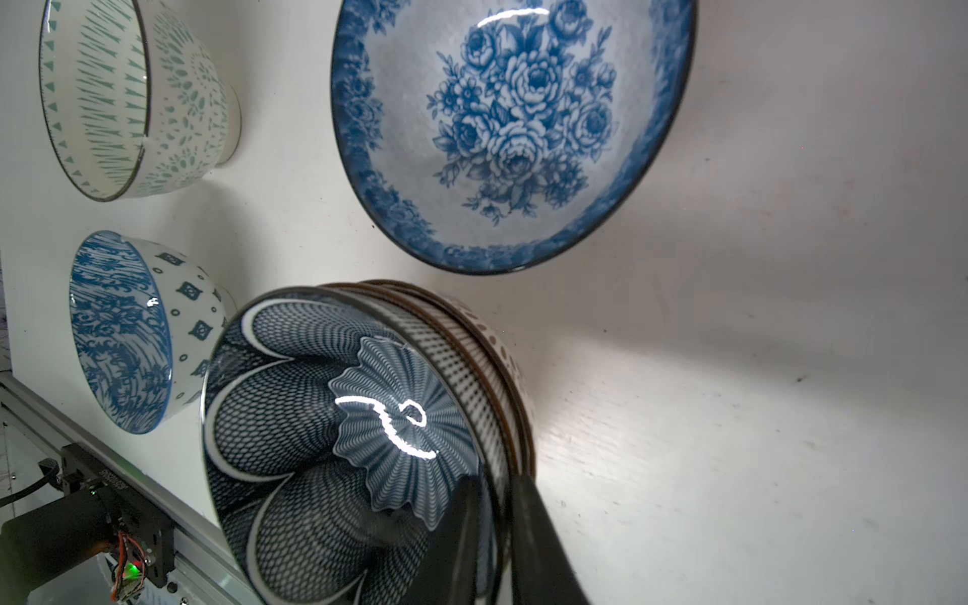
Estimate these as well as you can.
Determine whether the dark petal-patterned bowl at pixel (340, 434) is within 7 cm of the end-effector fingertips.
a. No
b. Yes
a. No
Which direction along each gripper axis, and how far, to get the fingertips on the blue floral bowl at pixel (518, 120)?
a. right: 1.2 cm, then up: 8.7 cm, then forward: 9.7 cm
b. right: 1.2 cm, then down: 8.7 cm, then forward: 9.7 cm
a. right: 1.2 cm, then up: 8.7 cm, then forward: 9.7 cm
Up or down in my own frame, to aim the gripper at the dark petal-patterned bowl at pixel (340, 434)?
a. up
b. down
b. down
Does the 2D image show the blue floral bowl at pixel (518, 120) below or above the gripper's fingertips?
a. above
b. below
a. above
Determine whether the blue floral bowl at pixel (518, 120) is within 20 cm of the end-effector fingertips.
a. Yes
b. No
a. Yes
